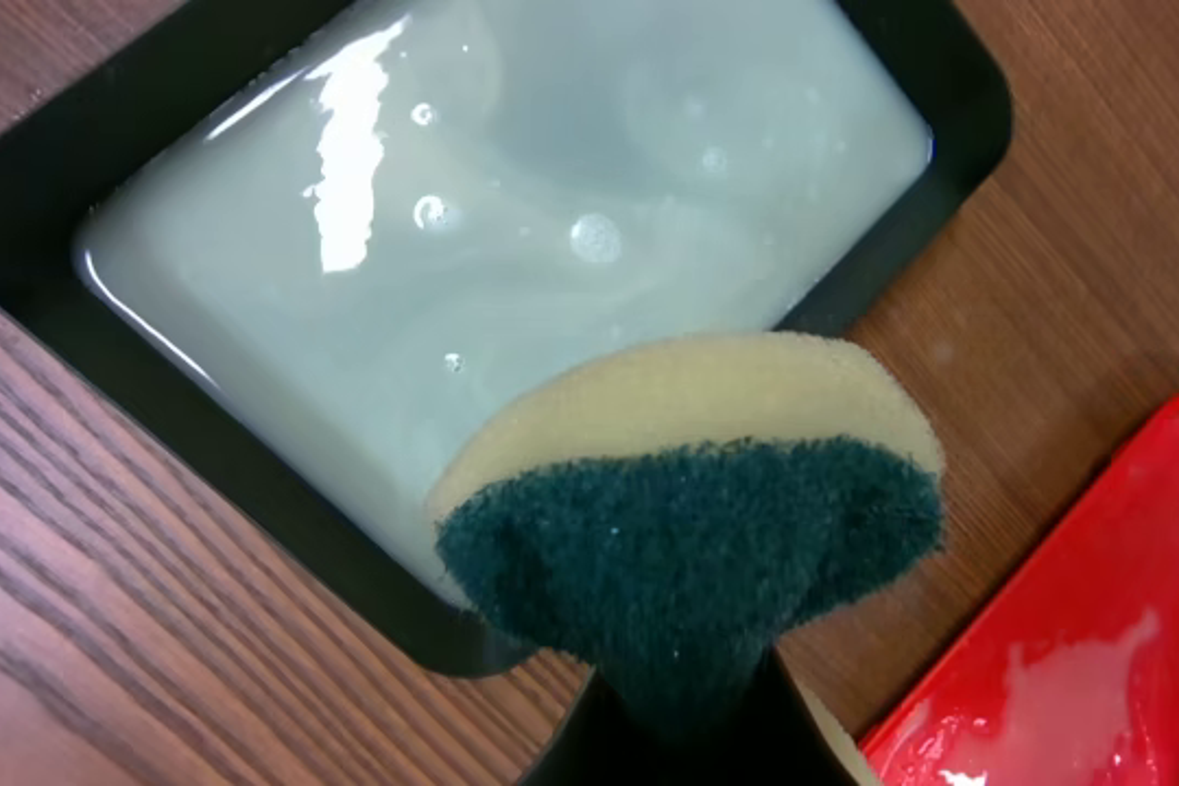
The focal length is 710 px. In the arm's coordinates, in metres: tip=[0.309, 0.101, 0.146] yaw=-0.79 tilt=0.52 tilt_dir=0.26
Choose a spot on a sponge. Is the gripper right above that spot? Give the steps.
Sponge: at (688, 498)
Where the gripper would land: (686, 646)
Gap right in the image ~ -0.007 m
Gap up in the image ~ 0.024 m
Image right, in the arm's axes = (cos(yaw), sin(yaw)) = (cos(-0.79), sin(-0.79)) = (0.704, -0.710)
Image up, in the arm's axes = (-sin(yaw), cos(yaw)) = (0.710, 0.704)
Move = gap right * image right + gap up * image up = -0.007 * (0.704, -0.710) + 0.024 * (0.710, 0.704) = (0.012, 0.022) m
Target = tip + move = (0.309, 0.101) + (0.012, 0.022) = (0.321, 0.123) m
Length of the move = sqrt(0.012**2 + 0.022**2) = 0.025 m
Lined up (within 0.02 m)? 0.025 >= 0.02, so no
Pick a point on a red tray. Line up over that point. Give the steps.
Red tray: at (1068, 697)
Where the gripper would land: (686, 646)
Gap right in the image ~ 0.222 m
Gap up in the image ~ -0.100 m
Image right, in the arm's axes = (cos(yaw), sin(yaw)) = (cos(-0.79), sin(-0.79)) = (0.704, -0.710)
Image up, in the arm's axes = (-sin(yaw), cos(yaw)) = (0.710, 0.704)
Move = gap right * image right + gap up * image up = 0.222 * (0.704, -0.710) + (-0.100) * (0.710, 0.704) = (0.085, -0.228) m
Target = tip + move = (0.309, 0.101) + (0.085, -0.228) = (0.394, -0.127) m
Length of the move = sqrt(0.085**2 + (-0.228)**2) = 0.243 m
Lined up before moving (within 0.02 m)? 0.243 >= 0.02, so no
